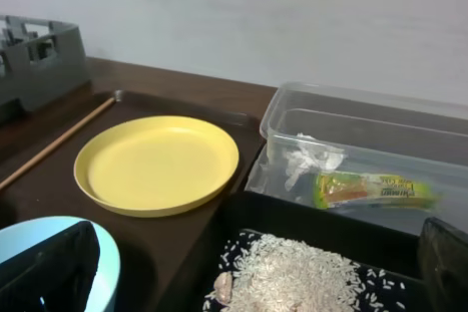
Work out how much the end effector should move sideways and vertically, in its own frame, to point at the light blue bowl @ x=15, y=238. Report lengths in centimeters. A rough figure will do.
Left 18 centimeters, then down 10 centimeters
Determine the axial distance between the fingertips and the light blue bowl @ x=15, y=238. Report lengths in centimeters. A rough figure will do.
Roughly 11 centimeters
